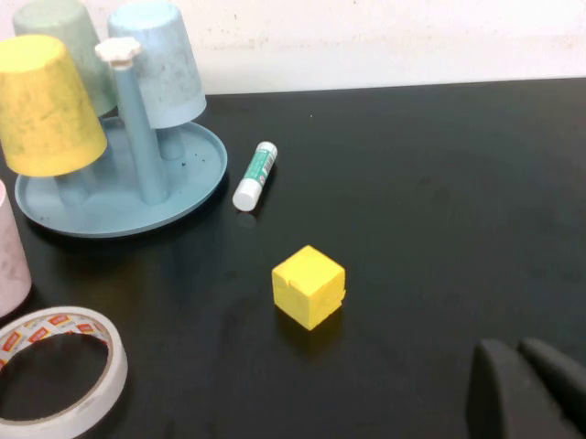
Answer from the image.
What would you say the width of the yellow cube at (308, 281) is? about 54 millimetres
